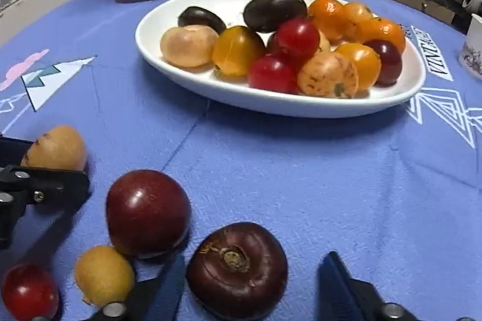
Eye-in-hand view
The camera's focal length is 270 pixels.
Comparing closeness to the camera, which of these claims is a mistake: the small red tomato @ [273, 74] is nearer or the dark maroon fruit @ [235, 274] is nearer? Format: JSON Answer: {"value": "the small red tomato is nearer"}
If a grayscale depth render shows close things white and distant things black, which would be whiter, the dark maroon fruit @ [235, 274] or the small red tomato @ [273, 74]? Format: JSON Answer: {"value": "the dark maroon fruit"}
